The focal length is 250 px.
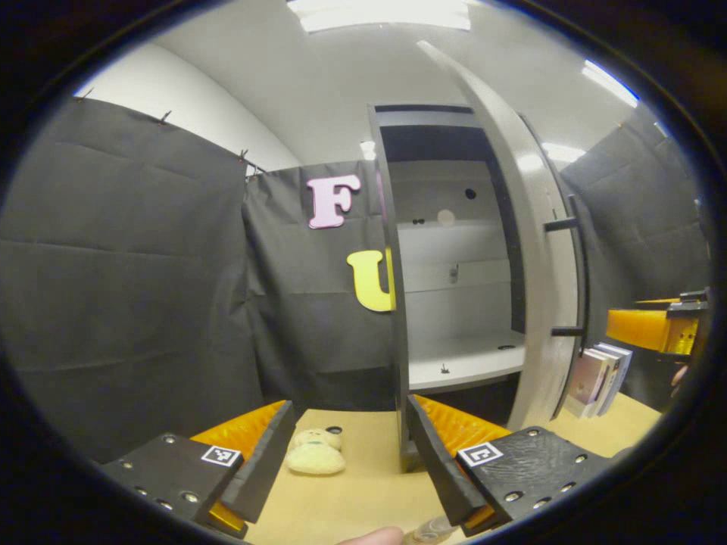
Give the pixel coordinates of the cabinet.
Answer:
(397, 250)

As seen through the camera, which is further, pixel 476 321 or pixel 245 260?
pixel 245 260

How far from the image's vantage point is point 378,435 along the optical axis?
2.162ft

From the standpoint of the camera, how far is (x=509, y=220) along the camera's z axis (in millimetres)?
663

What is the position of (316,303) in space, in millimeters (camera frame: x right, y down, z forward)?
(-224, 166, 1124)

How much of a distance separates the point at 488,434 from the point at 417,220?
2.319 ft

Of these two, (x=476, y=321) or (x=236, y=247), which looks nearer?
(x=476, y=321)

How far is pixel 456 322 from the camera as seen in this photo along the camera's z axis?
2.326ft

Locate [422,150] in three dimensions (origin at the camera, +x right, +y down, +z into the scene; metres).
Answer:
(0.185, -0.427, 0.645)

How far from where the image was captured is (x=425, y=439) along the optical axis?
9.1cm

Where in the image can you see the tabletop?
(352, 499)

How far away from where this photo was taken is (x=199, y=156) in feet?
3.061

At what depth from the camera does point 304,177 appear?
4.376ft

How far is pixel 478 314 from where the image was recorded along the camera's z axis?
0.707 meters

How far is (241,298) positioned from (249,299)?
0.041m

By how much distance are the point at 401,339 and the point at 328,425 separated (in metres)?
0.658

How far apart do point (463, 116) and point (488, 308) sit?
654 millimetres

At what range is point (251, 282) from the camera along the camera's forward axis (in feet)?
3.765
